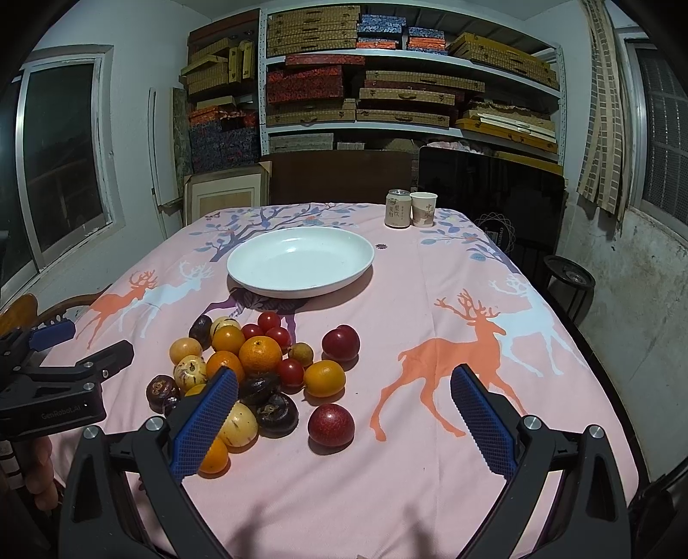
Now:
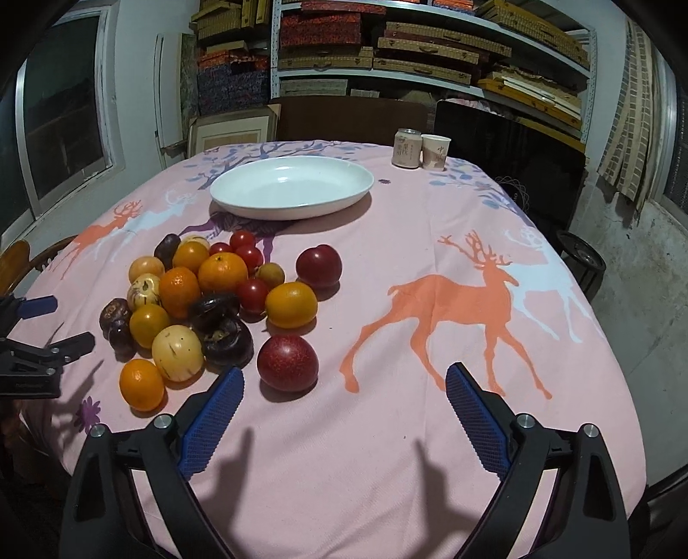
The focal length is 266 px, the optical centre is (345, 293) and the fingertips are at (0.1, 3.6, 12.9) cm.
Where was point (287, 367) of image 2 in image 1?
[334, 429]
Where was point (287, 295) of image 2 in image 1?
[321, 372]
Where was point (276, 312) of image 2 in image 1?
[313, 386]
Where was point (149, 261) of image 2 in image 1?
[189, 343]
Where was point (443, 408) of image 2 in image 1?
[451, 444]
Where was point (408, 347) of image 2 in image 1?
[419, 401]
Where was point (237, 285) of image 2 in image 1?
[276, 365]
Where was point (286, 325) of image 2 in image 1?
[322, 395]
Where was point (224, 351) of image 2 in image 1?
[277, 421]
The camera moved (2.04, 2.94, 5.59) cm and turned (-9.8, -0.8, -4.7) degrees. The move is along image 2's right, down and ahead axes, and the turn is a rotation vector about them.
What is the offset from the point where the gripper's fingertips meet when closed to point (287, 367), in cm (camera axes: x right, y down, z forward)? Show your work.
Same point in image 1: (334, 429)
Lens distortion: small
Without the rotation = (334, 429) rotated by (9.8, 0.8, 4.7) degrees = (330, 375)
Disparity in x = 330 − 287 = 43 px
Pixels from centre = 330 − 345 = -15 px
Depth = (focal length × move right − pixels from centre × move ahead) / disparity = (266 × 2.04 − (-15) × 5.59) / 43 = (542.64 − (-83.85)) / 43 = 626.49 / 43 = 14.6 cm
Right of the camera ≈ -3.4 cm
Down from the camera ≈ 4.2 cm
From the fingertips = (right, down, depth) − fingertips = (-3.4, 4.2, 14.6) − (0.1, 3.6, 12.9) = (-3.5, 0.6, 1.7) cm
If I closed now, would that point be between the fingertips? maybe
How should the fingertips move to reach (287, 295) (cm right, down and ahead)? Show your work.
Same point in image 1: (321, 372)
Lens distortion: small
Without the rotation = (321, 372) rotated by (9.8, 0.8, 4.7) degrees = (321, 322)
Disparity in x = 321 − 287 = 34 px
Pixels from centre = 321 − 345 = -24 px
Depth = (focal length × move right − pixels from centre × move ahead) / disparity = (266 × 2.04 − (-24) × 5.59) / 34 = (542.64 − (-134.16)) / 34 = 676.8 / 34 = 19.9 cm
Right of the camera ≈ -4.5 cm
Down from the camera ≈ 0.2 cm
From the fingertips = (right, down, depth) − fingertips = (-4.5, 0.2, 19.9) − (0.1, 3.6, 12.9) = (-4.6, -3.4, 7.0) cm
If I closed now, would that point be between the fingertips? no
